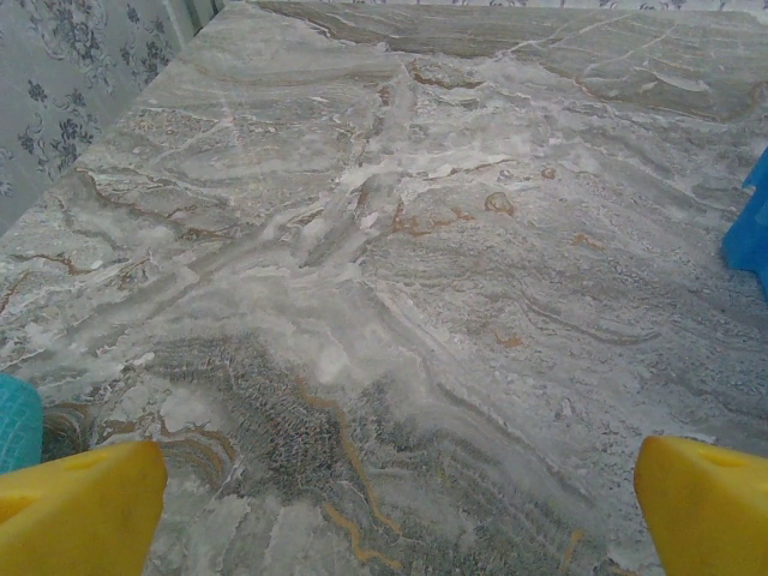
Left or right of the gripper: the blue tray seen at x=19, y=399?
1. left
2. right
1.
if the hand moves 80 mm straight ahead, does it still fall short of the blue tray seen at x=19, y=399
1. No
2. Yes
1.
